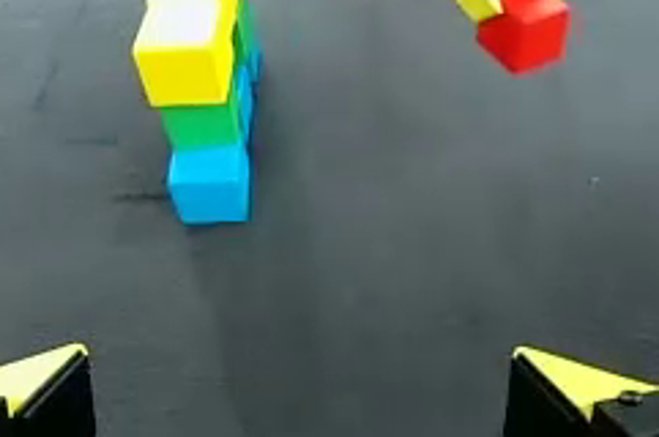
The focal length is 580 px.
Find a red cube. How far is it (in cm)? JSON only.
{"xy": [529, 36], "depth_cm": 23.0}
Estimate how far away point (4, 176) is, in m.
0.288
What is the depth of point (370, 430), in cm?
19.4
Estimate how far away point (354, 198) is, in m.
0.262
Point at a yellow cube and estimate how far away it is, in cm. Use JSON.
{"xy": [181, 50], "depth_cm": 20.3}
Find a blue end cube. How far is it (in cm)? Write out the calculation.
Location: (206, 176)
Endpoints: (168, 188), (247, 183)
Size in pixels = √((247 - 168)² + (188 - 183)²) = 79 px
True size ≈ 3.4 cm
Depth = focal length × true size / size in pixels = 580 × 3.4 / 79 = 25.0 cm
